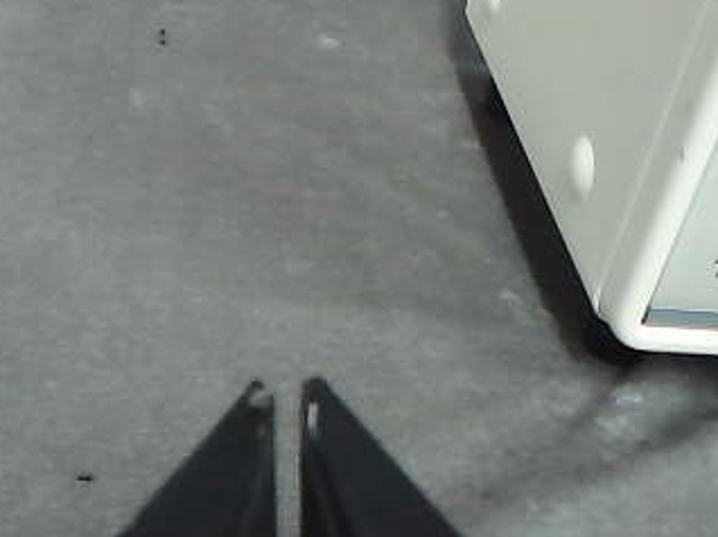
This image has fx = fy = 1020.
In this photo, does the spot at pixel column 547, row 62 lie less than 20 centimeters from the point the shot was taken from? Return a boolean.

false

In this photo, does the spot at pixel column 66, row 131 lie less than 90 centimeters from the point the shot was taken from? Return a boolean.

true

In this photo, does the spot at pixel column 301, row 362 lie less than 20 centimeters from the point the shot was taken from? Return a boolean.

false

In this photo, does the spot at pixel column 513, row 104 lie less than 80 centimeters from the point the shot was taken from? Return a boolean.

true

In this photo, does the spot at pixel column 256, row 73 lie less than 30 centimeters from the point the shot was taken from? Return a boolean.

false

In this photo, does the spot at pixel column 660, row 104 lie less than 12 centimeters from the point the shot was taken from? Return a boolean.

false

